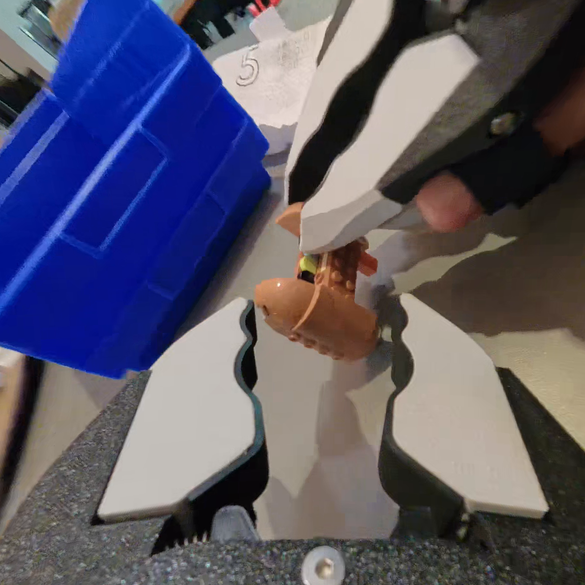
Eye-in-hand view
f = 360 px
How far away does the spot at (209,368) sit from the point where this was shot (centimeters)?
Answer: 9.2
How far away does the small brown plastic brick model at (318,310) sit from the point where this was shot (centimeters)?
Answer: 13.8
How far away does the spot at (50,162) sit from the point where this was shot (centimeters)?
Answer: 44.1
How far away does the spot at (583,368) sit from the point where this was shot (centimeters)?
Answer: 11.6
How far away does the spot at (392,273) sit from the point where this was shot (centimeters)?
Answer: 18.9
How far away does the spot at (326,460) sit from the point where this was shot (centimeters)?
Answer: 15.6
